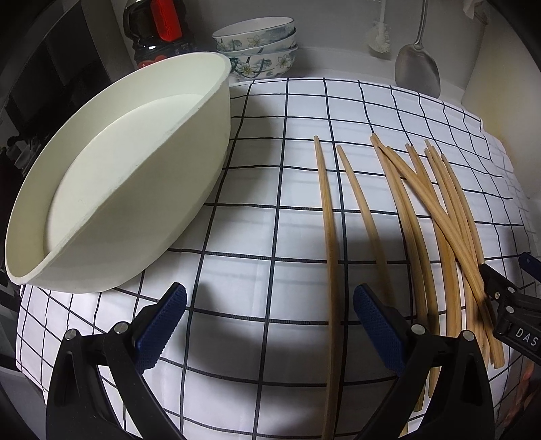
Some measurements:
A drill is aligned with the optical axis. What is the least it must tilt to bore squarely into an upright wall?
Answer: 60 deg
